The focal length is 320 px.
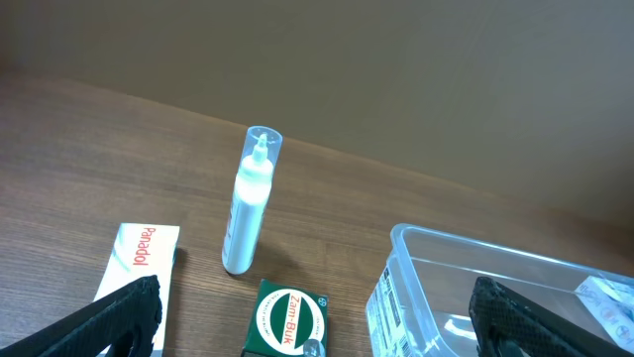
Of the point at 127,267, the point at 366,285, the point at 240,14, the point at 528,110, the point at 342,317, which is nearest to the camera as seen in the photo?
the point at 127,267

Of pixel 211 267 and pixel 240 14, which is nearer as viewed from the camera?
pixel 211 267

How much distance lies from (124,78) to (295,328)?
53.1 cm

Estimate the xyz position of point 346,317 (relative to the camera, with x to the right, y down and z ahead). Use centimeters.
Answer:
(2.7, 13.1, 30.4)

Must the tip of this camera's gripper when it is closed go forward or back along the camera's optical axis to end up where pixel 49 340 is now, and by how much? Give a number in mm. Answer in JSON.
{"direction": "back", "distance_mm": 36}

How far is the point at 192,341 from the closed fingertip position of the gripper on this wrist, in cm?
19.5

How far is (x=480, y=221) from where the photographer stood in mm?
565

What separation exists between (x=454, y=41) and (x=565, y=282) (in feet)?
1.309

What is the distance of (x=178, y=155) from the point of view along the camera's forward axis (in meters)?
0.455

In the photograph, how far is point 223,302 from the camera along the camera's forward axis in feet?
0.910

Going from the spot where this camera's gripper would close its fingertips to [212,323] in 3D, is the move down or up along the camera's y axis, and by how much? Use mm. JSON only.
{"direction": "down", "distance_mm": 83}

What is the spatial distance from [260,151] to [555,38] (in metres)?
0.568

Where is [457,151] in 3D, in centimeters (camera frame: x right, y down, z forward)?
(28.0, -5.6, 64.6)

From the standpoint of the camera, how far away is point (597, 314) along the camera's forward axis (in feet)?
1.116

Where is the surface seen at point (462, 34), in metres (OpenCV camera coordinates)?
(0.239, -0.241, 0.530)

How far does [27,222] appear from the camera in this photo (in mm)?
285

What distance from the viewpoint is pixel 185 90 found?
56.9 cm

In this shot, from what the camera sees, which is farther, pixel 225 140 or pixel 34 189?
pixel 225 140

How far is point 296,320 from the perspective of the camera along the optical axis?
25.4cm

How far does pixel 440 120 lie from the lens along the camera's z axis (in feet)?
2.002

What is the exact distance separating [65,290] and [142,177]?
169 millimetres

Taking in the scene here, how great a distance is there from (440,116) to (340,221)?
0.316 meters

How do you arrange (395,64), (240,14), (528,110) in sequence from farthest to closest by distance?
(528,110) > (395,64) > (240,14)

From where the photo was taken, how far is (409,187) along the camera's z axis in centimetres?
59.4

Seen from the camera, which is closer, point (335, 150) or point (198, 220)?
point (198, 220)

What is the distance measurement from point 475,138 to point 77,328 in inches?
26.83

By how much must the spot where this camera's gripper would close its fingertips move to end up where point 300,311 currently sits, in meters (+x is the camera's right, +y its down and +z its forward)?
(-0.013, 0.074, 0.166)
